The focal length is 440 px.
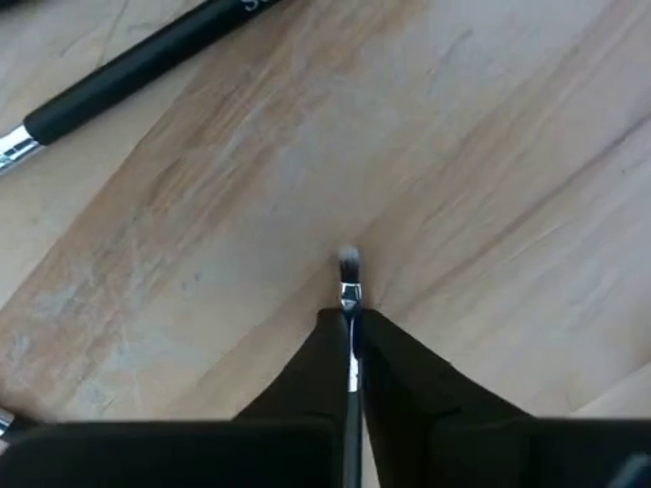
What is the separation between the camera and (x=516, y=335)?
0.392ft

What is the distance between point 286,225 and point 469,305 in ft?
0.170

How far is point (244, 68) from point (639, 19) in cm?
8.2

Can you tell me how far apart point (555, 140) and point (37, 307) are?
0.128m

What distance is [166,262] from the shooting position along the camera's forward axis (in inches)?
4.05

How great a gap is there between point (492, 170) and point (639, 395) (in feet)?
0.283

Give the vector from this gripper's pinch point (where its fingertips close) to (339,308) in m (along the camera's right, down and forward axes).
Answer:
(-0.002, -0.004, 0.002)

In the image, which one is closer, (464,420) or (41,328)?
(464,420)

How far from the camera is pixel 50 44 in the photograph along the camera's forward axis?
8.5cm

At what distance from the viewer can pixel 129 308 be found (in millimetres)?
106

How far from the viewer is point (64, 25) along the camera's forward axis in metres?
0.084

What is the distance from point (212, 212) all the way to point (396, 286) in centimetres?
4.8

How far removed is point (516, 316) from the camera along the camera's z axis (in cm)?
11.7

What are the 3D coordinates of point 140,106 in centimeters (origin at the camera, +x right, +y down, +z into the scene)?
(-3.9, -2.9, 9.0)

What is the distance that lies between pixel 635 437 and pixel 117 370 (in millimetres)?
113

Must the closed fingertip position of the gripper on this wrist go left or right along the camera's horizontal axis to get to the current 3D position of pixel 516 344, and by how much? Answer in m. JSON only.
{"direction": "right", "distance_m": 0.046}

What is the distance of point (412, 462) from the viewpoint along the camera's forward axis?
0.066m

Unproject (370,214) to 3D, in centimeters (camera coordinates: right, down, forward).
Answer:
(1.0, -0.7, 10.3)

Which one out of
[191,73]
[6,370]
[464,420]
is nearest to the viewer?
[464,420]

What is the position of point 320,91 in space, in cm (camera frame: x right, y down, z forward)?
(-0.1, -3.2, 9.3)

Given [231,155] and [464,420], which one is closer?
[464,420]

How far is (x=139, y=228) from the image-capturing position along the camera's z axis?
99 mm

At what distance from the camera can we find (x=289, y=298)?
0.109 m

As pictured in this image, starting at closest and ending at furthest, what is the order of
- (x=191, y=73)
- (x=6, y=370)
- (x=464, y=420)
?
1. (x=464, y=420)
2. (x=191, y=73)
3. (x=6, y=370)

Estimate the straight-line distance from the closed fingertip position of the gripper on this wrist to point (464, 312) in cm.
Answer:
3.1
